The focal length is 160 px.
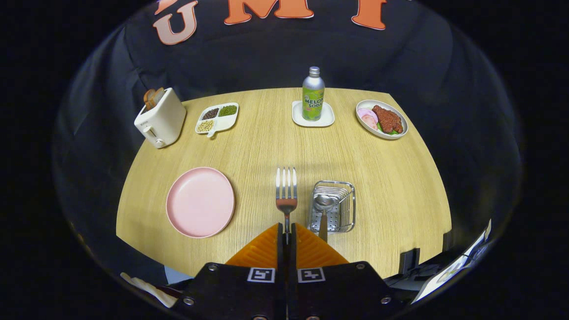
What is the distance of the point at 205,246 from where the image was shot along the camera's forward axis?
28.6 centimetres

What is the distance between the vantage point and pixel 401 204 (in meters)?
0.30

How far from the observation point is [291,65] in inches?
23.32

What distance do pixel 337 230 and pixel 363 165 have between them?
20.2 cm

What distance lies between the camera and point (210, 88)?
2.393 feet

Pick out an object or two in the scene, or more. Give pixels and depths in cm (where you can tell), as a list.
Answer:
- holder (337, 209): 31.1 cm
- fork (286, 194)

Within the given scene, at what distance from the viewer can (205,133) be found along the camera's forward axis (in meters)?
0.51

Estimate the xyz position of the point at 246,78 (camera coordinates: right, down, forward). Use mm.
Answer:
(-181, -448, 667)

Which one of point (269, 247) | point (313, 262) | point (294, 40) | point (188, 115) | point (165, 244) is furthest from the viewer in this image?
point (188, 115)

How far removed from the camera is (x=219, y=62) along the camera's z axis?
1.919 feet

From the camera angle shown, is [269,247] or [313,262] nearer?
[313,262]

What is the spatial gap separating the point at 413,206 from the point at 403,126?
0.31 m

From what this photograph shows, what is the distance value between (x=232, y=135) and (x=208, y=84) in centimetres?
48.9

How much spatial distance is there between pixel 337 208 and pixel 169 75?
108.1 cm

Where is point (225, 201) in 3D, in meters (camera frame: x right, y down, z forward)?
(-0.136, 0.111, 0.346)

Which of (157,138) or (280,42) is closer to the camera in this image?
(157,138)

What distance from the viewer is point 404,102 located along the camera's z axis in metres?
0.65

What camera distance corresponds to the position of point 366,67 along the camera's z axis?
0.54m
